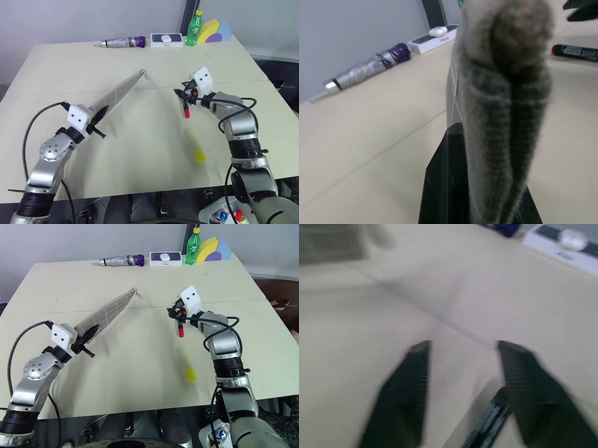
In this picture, how far from the camera is the grey fabric located at (504, 107)? No need to be exact. Use a full sentence. The estimated depth of the grey fabric located at (504, 107) from the camera is 5 centimetres.
Farther one, the surface at (402, 46) or the surface at (430, 119)? Use a full sentence. Between the surface at (402, 46) and the surface at (430, 119), the more distant from the lens is the surface at (402, 46).
How far does the camera sit from the surface at (333, 194)? No need to be exact. Use a full sentence. The distance from the camera to the surface at (333, 194) is 19 centimetres.
Where along the depth axis is the surface at (489, 46), counting from the camera? No need to be exact. Use a full sentence. The surface at (489, 46) appears at a camera distance of 5 centimetres.
Would you say the surface at (560, 33) lies more than 17 centimetres from where the camera is? Reply YES or NO. YES.
Is the distance from the camera to the surface at (584, 52) smaller than the distance from the camera to the surface at (424, 192)? Reply YES or NO. NO.
What is the Euclidean distance between the surface at (333, 194) and the grey fabric located at (504, 107)? No need to be exact. Use a full sentence. From the surface at (333, 194) to the grey fabric located at (504, 107) it is 22 centimetres.
